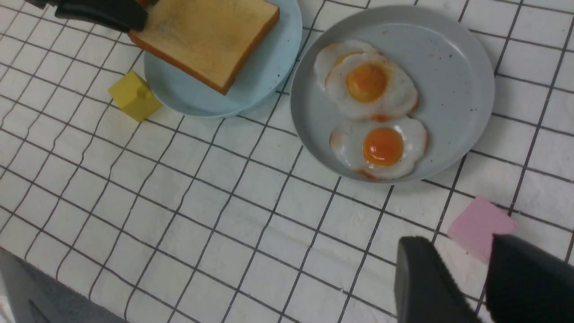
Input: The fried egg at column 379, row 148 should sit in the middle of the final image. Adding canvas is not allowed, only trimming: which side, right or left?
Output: left
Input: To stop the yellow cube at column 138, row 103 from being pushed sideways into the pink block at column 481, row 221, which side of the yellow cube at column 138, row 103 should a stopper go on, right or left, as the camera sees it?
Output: right
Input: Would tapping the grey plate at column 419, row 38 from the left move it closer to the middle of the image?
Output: no
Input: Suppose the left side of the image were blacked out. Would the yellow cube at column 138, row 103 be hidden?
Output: yes
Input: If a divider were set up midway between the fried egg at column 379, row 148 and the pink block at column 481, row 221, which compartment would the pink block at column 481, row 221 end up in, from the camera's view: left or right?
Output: right
